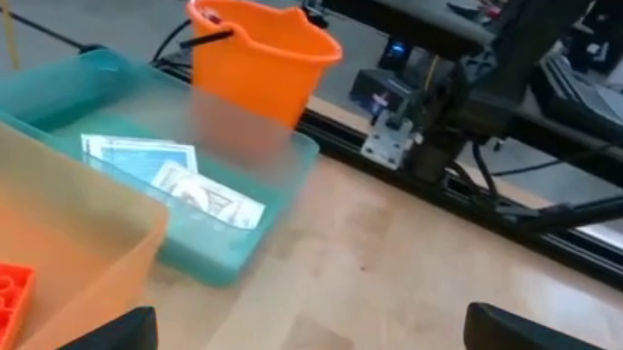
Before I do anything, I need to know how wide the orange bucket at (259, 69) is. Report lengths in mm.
about 131 millimeters
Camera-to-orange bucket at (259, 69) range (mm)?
about 434 millimeters
